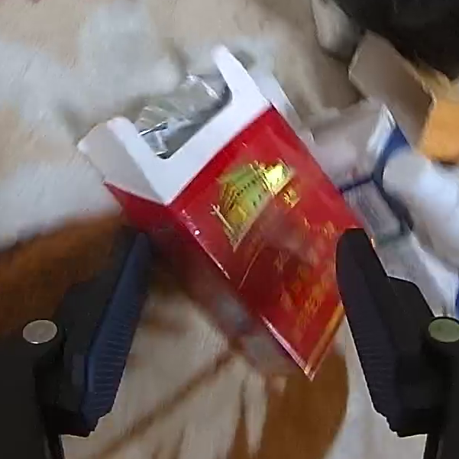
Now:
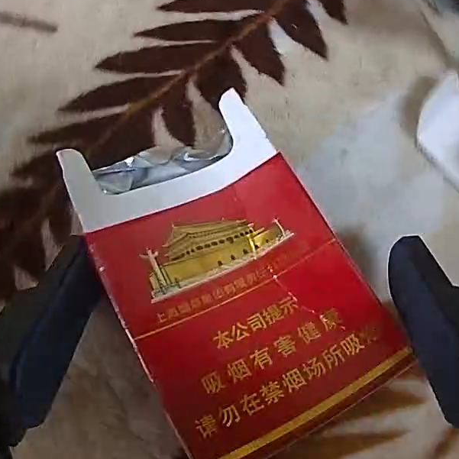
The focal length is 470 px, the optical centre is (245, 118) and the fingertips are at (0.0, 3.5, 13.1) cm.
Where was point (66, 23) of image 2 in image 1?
out of view
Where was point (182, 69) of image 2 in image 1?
out of view
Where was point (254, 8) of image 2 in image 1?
out of view
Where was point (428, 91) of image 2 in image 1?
[288, 53]
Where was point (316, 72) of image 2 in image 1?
out of view
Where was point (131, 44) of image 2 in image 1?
out of view
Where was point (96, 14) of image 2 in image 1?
out of view
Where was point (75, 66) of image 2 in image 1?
out of view
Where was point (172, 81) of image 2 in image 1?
out of view
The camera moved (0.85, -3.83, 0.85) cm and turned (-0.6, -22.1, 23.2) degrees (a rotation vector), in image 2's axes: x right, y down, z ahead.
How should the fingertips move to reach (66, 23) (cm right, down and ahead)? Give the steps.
Same point in image 1: out of view, so can't triangulate
Depth ≈ 15.2 cm
Right of the camera ≈ -6.2 cm
Down from the camera ≈ -3.3 cm
Offset = (right, down, depth) - fingertips = (-6.2, -3.3, 15.2) - (0.0, 3.5, 13.1) = (-6.2, -6.8, 2.1) cm
If I closed now, would that point be between the fingertips? no
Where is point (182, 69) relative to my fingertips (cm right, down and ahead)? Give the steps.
Same point in image 1: out of view, so can't triangulate
Depth ≈ 15.1 cm
Right of the camera = (x - centre x) * depth / focal length = (182 - 245) * 15.1 / 470 = -2.0 cm
Down from the camera = (y - centre y) * depth / focal length = (69 - 118) * 15.1 / 470 = -1.6 cm
Offset = (right, down, depth) - fingertips = (-2.0, -1.6, 15.1) - (0.0, 3.5, 13.1) = (-2.0, -5.1, 2.0) cm
If I closed now, would that point be between the fingertips? no
